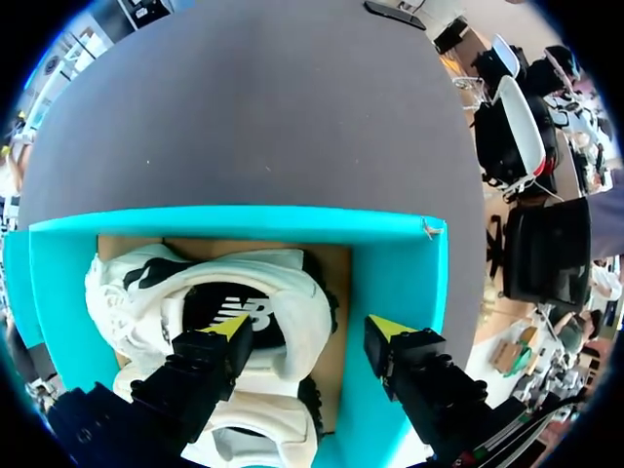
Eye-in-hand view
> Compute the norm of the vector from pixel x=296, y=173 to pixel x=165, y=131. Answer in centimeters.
approx. 19.6 cm
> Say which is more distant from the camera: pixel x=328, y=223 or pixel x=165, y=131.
pixel x=165, y=131
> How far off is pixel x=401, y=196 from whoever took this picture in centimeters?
approx. 22.3 cm
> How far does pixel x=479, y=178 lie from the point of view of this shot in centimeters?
approx. 23.8 cm
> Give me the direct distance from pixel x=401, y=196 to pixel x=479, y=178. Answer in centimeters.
approx. 17.2 cm
